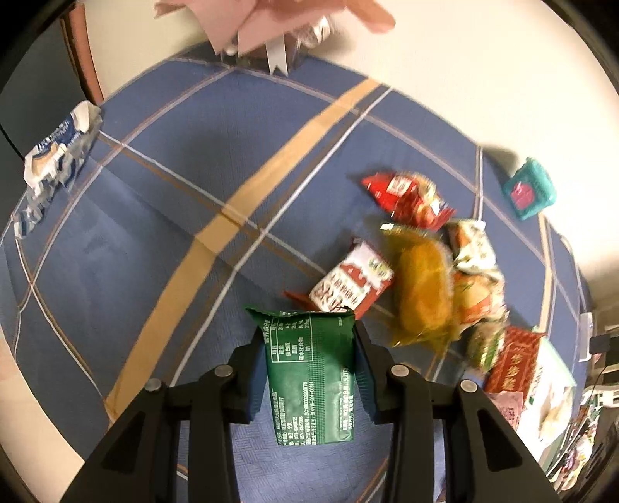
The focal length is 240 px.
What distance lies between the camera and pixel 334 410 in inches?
3.83

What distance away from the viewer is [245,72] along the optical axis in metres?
0.279

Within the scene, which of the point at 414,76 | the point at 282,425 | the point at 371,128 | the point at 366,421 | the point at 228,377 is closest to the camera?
the point at 228,377

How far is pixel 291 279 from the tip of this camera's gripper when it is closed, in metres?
0.063

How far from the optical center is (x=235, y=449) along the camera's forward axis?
13.7 centimetres

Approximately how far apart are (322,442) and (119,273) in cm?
20.5

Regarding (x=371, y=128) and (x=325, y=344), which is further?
(x=371, y=128)

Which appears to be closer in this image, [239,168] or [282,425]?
[282,425]

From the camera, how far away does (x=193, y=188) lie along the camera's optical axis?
0.199m

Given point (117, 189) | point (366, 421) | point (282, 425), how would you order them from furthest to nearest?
point (117, 189), point (366, 421), point (282, 425)

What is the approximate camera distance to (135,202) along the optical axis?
0.185 meters

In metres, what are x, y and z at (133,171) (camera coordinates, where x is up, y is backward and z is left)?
(0.105, -0.195, 0.194)

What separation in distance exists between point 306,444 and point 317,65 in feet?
1.635

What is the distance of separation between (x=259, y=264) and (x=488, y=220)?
29.7 centimetres

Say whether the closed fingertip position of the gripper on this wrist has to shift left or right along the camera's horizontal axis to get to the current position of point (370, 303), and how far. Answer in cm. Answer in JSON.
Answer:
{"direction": "right", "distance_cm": 4.6}

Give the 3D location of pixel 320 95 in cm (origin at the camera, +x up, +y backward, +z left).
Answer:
(24.2, -27.6, -1.7)

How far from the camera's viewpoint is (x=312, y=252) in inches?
7.79

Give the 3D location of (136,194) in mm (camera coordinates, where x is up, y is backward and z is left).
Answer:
(72, -188, 175)

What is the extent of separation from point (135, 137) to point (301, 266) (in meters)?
0.274

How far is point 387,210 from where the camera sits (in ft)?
0.710

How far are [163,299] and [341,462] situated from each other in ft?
0.652

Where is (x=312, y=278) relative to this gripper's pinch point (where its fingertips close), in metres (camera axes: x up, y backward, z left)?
(0.025, -0.060, -0.003)

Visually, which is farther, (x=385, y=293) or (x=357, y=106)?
(x=357, y=106)

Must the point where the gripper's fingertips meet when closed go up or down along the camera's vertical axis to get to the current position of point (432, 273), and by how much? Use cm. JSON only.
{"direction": "up", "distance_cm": 2.9}

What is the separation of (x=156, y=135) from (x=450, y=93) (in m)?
0.461

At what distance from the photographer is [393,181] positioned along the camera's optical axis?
0.644ft

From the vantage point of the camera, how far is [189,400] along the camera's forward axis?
2.53 inches
